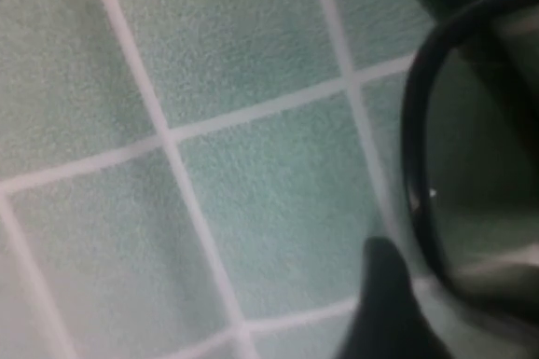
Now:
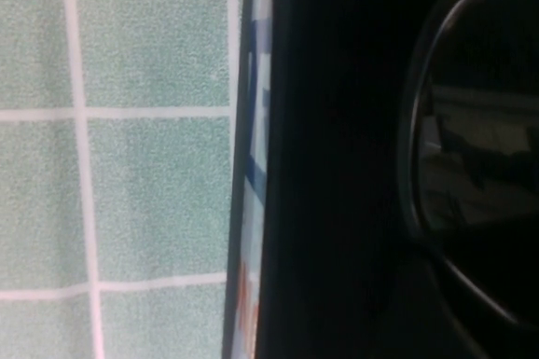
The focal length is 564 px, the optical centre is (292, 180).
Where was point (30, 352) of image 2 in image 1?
out of view
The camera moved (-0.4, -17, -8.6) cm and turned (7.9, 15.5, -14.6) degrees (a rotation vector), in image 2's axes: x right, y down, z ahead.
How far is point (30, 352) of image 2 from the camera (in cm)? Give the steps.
Same point in image 1: out of view, so can't triangulate
Estimated depth ≈ 16.8 cm
